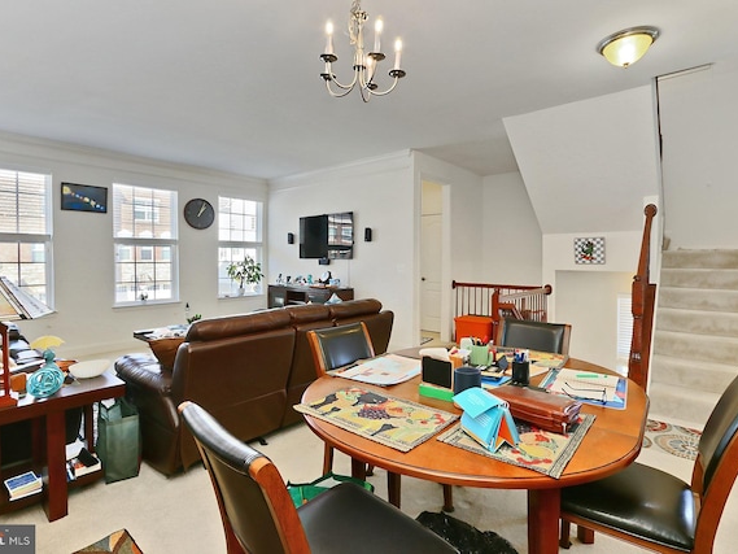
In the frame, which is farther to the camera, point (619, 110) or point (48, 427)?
point (619, 110)

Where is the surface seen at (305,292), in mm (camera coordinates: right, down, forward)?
(-1017, 247, 6256)

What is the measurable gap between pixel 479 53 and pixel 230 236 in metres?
5.33

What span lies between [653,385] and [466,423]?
3.01m

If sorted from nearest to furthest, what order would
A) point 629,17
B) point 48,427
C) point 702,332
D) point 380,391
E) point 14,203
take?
point 380,391 → point 48,427 → point 629,17 → point 702,332 → point 14,203

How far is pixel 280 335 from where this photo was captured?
2556 millimetres

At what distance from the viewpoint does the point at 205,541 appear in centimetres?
177

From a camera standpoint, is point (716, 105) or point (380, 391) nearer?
point (380, 391)

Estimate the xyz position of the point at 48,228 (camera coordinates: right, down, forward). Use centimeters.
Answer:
(-409, -61, 496)

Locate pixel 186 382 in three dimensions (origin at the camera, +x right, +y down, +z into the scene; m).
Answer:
(-1.00, 0.57, 2.13)

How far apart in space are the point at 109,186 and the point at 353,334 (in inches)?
199

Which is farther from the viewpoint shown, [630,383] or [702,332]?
[702,332]

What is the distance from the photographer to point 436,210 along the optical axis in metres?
6.78

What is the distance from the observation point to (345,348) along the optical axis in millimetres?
2080

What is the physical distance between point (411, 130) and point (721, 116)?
303cm

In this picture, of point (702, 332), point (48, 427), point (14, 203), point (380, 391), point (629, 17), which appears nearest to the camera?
point (380, 391)

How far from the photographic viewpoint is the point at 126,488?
2.16m

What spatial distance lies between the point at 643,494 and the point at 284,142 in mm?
4741

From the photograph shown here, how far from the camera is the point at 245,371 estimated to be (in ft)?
7.88

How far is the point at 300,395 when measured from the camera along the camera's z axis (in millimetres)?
2874

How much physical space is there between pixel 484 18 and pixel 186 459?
314cm

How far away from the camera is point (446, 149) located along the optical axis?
5.20 metres

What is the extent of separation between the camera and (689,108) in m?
3.98
